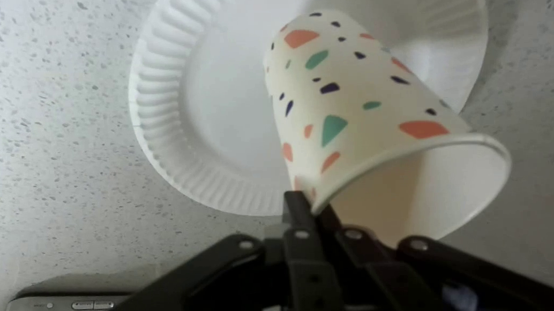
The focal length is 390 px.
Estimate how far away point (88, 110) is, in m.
0.25
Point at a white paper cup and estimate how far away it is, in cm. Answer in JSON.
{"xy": [341, 118], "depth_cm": 15.2}
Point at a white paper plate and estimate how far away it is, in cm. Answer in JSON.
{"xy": [198, 98], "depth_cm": 25.2}
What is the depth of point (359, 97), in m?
0.15
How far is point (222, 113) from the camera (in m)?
0.27
